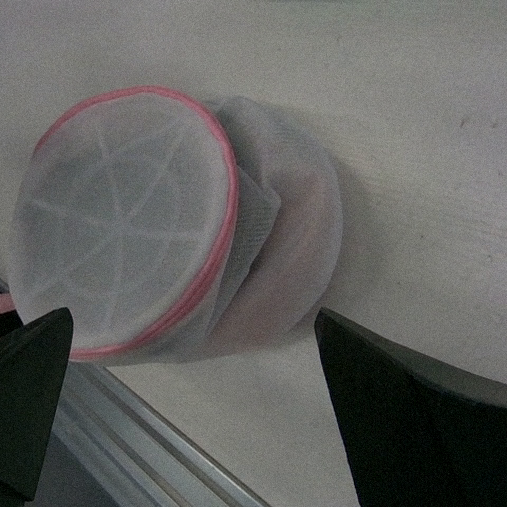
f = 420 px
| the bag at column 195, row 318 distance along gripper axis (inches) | 1.1 |
